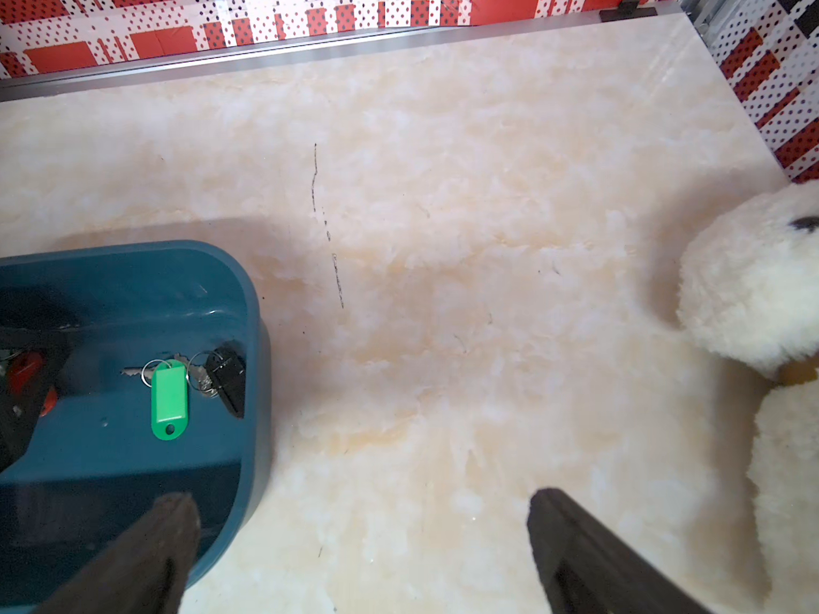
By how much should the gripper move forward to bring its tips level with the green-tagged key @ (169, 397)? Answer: about 0.126 m
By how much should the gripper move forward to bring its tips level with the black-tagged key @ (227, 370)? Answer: about 0.137 m
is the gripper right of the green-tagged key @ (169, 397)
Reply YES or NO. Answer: YES
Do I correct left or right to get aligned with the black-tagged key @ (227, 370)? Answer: left
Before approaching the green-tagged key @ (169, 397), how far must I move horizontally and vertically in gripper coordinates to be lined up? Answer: left: 0.126 m, down: 0.063 m
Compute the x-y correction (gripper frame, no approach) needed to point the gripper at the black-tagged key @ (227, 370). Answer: left: 0.089 m, down: 0.050 m
